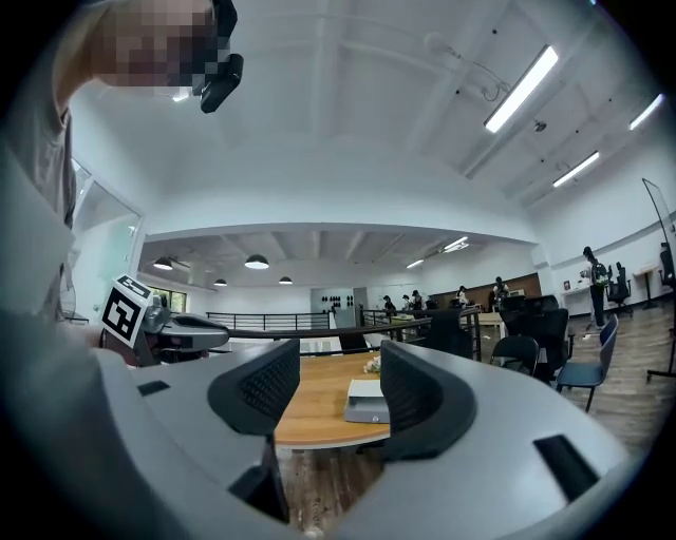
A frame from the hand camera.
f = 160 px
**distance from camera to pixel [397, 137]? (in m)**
2.06 m

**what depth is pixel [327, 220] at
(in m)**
1.77 m

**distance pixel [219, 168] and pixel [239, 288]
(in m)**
5.53 m

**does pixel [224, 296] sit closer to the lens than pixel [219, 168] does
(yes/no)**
no

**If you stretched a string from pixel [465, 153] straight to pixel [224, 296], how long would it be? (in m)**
8.85 m

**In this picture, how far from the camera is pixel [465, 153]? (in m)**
2.06 m

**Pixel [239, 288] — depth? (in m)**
6.12 m

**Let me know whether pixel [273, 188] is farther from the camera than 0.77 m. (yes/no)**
yes

